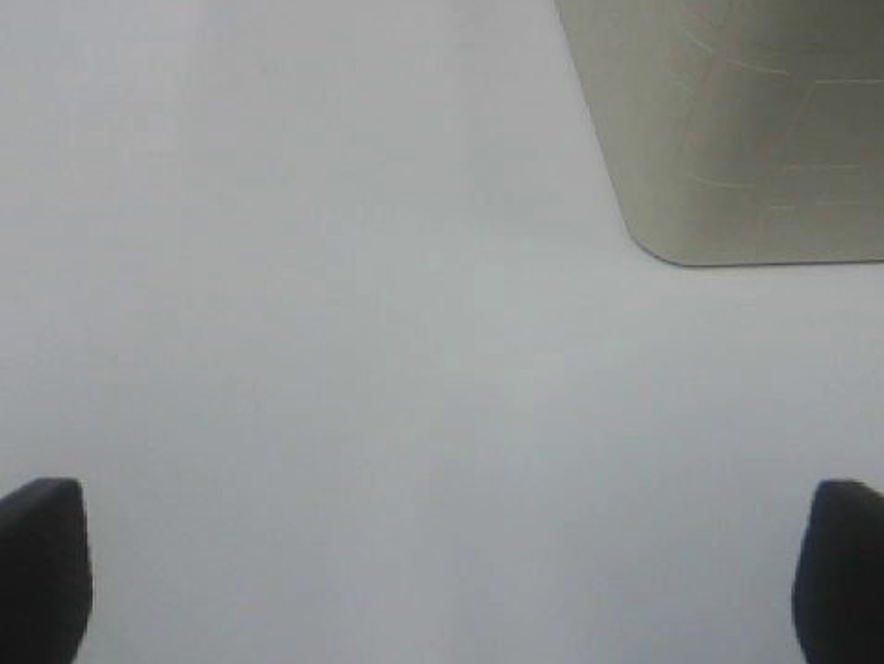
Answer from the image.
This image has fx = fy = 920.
1. How far should I advance the hand so its fingertips are level with the cream bin at (x=797, y=80) in centimetres? Write numbers in words.
twenty-eight centimetres
2. Compute the x-y correction (gripper frame, no approach) needed to point the gripper at the cream bin at (x=797, y=80). Answer in centimetres. Write numbers in words.
right fifteen centimetres and up two centimetres
